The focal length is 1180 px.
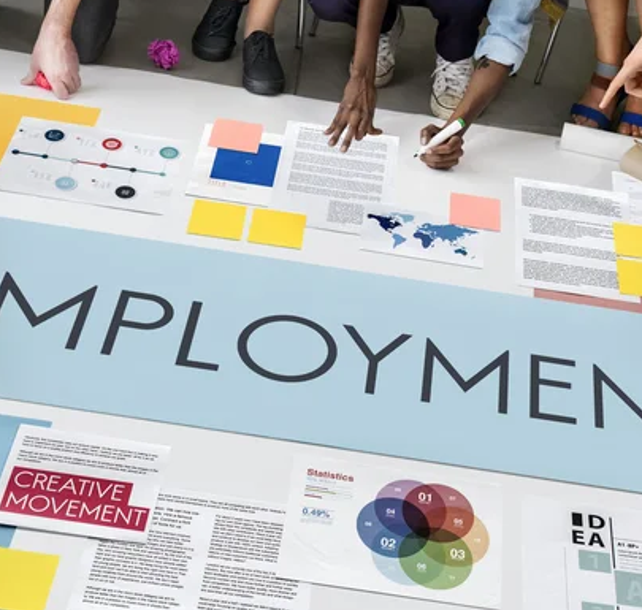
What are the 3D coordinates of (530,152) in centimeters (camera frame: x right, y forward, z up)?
(49, 273, 36)

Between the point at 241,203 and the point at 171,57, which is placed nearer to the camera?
the point at 241,203

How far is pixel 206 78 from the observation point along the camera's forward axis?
287 cm

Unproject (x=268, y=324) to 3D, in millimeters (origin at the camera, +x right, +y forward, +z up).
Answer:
(-95, 2132, -34)

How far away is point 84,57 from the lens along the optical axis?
2.80 m

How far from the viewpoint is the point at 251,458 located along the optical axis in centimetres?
190

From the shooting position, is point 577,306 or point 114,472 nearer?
point 114,472

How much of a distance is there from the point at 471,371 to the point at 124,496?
67cm

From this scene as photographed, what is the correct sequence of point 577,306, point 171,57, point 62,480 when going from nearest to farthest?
point 62,480 < point 577,306 < point 171,57

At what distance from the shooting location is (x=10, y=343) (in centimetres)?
202

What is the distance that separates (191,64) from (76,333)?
42.9 inches

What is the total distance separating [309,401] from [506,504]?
37 centimetres

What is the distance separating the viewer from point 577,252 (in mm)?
2432

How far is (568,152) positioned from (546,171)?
0.12m

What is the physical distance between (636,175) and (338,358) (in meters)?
0.97

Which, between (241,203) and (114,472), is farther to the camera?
(241,203)

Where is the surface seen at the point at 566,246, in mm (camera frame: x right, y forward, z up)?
(513, 2446, 122)

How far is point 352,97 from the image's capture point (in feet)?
8.62

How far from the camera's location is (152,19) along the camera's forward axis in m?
3.10

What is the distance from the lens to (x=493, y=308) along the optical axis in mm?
2258

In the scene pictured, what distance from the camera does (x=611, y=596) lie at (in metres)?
1.81

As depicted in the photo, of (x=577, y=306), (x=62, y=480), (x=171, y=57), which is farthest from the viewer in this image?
(x=171, y=57)

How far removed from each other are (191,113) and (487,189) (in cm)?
69
